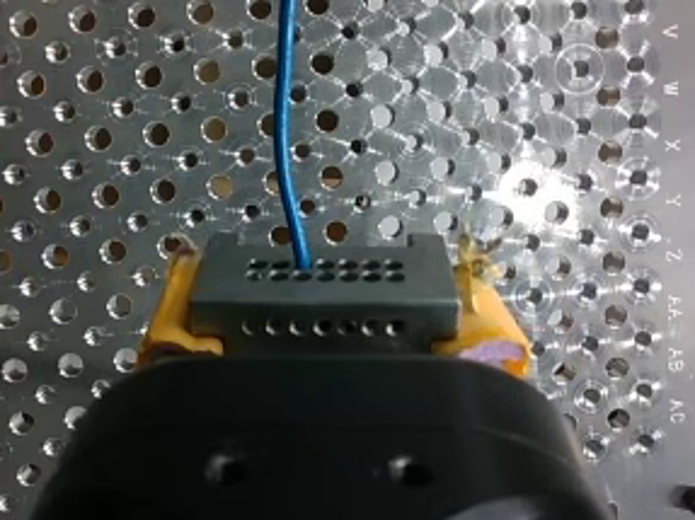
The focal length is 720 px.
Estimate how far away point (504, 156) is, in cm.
26.1
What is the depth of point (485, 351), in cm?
11.3
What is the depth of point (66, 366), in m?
0.264
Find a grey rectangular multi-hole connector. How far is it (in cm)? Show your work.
Position in the image: (371, 303)
Endpoints: (194, 292), (456, 292)
Span in the image = 456 − 194 = 262 px
Real span ≈ 4.1 cm
Distance from the camera = focal length × real span ÷ span in the image = 720 × 4.1 ÷ 262 = 11.3 cm
